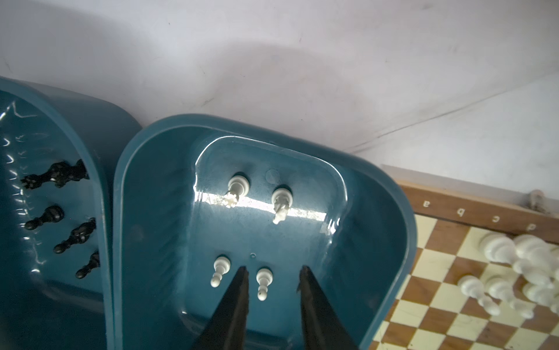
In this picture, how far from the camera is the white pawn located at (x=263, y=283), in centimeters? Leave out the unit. 18.3
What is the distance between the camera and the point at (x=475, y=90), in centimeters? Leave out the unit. 13.5
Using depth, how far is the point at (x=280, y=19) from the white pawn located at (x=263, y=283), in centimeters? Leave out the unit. 20.3
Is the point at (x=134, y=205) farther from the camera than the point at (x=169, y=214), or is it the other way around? point at (x=169, y=214)
